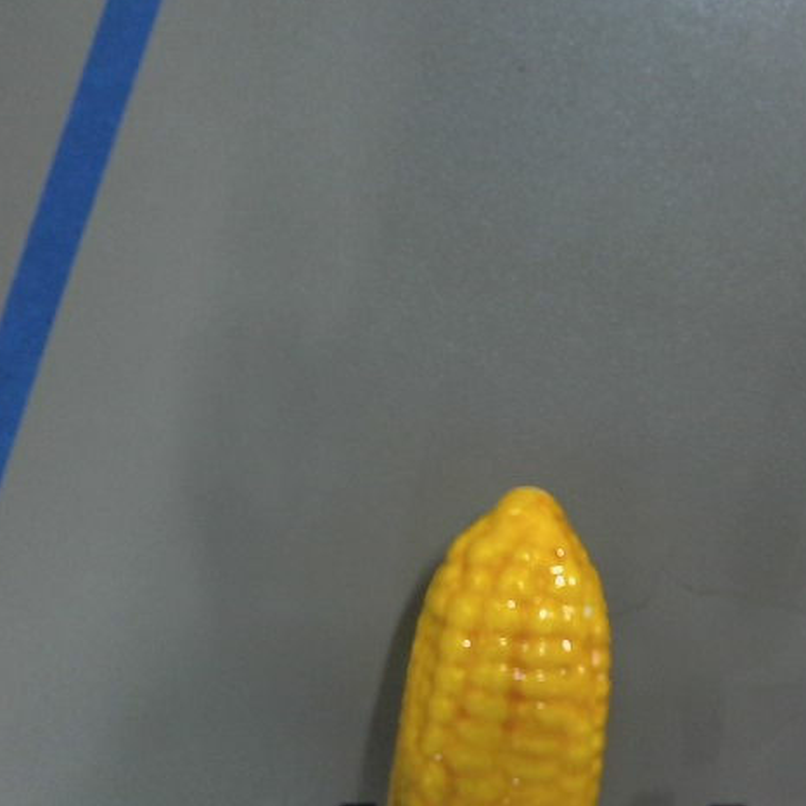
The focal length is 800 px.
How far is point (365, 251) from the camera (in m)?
0.157
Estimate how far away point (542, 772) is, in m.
0.132
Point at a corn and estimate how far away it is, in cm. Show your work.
Location: (507, 685)
Endpoints: (412, 648), (608, 668)
Size in the image = sqrt((608 - 412)^2 + (668 - 648)^2) = 197 px
Actual size: about 3.5 cm
Distance = focal length * actual size / size in the image = 800 * 3.5 / 197 = 14.2 cm
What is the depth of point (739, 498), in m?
0.163
